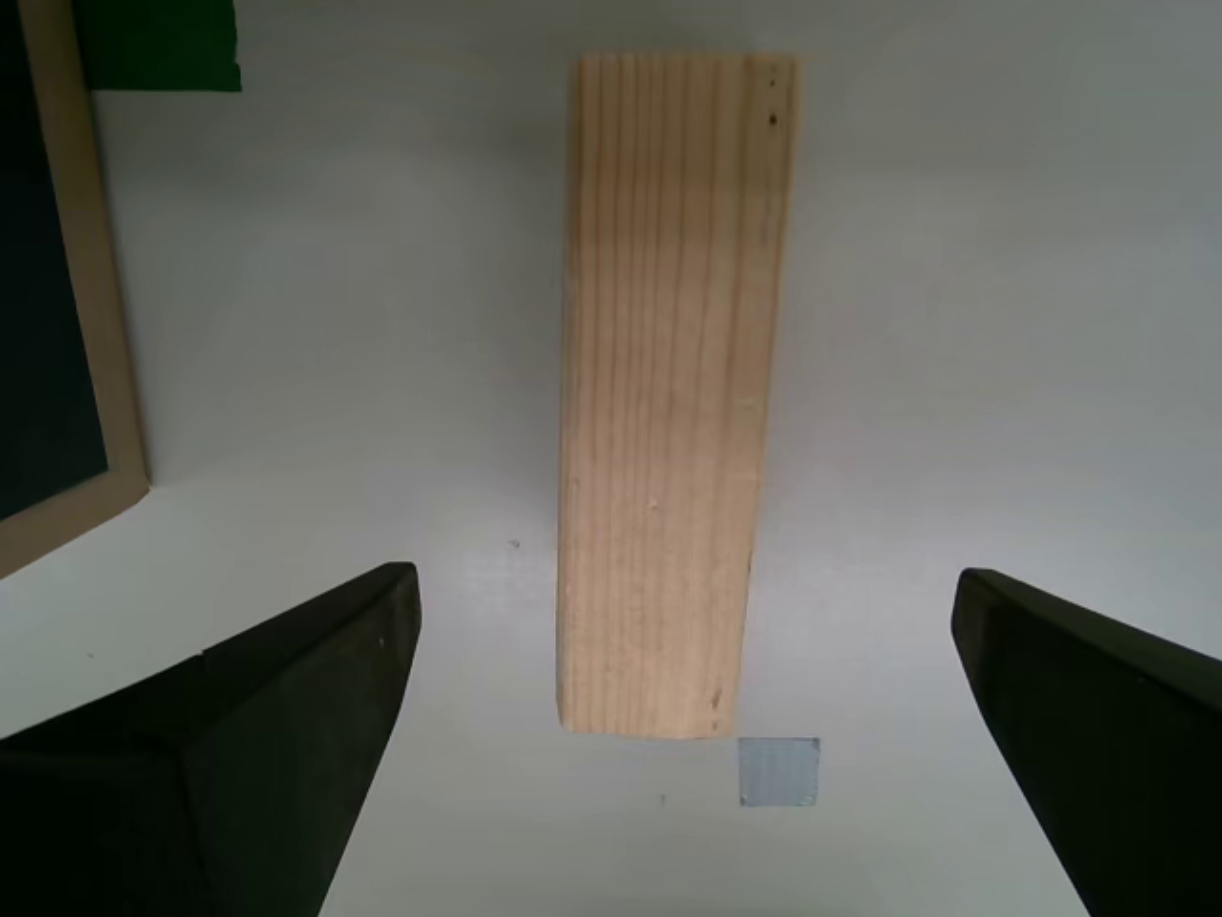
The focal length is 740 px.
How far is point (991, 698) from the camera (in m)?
0.096
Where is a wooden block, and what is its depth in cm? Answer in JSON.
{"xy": [680, 157], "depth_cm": 11.7}
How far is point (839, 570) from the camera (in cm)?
20.3
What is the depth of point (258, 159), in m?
0.178
